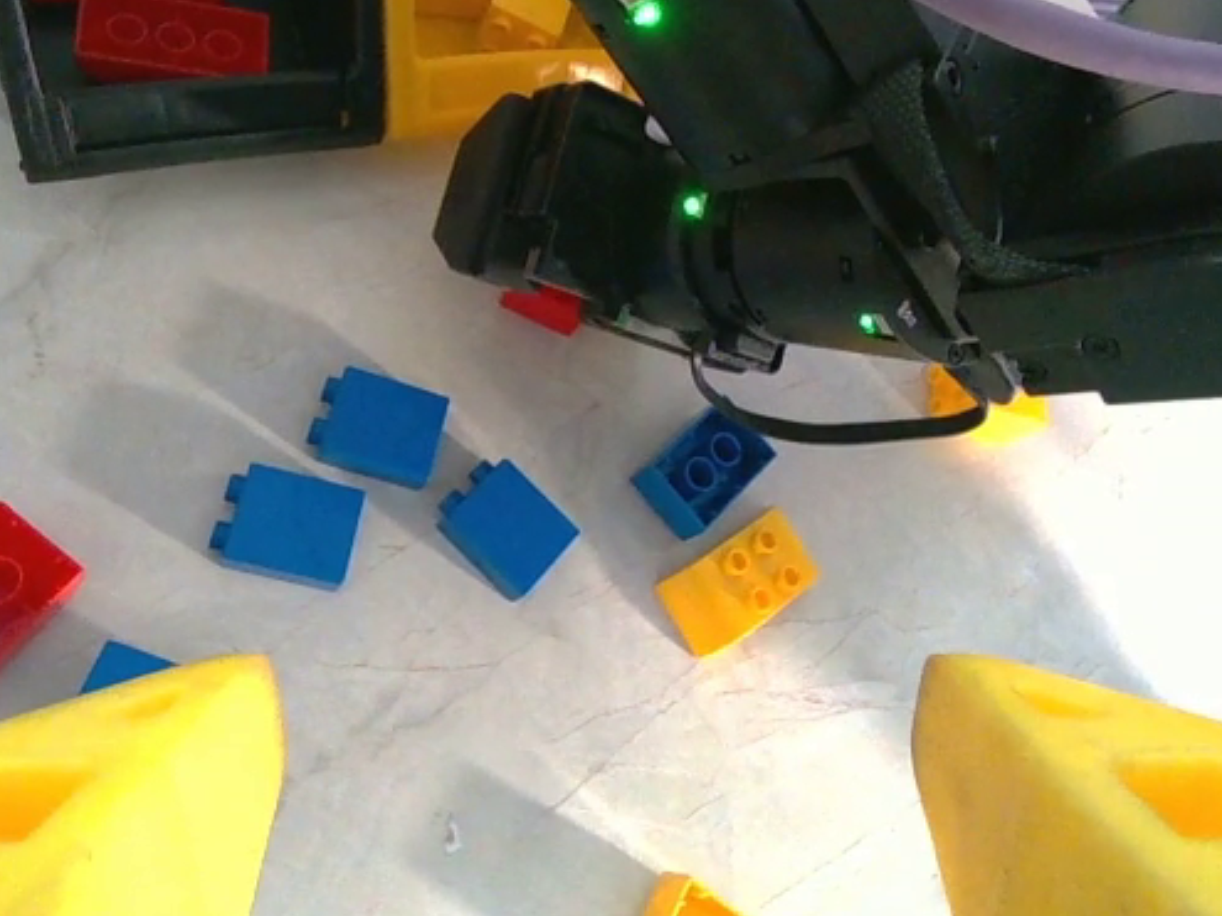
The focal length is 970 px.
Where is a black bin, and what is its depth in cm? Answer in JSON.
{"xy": [188, 137], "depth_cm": 32.6}
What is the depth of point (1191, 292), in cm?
15.5
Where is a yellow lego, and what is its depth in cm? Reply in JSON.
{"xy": [736, 578], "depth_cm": 35.7}
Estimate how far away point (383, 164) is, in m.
0.390
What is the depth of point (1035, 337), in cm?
17.9
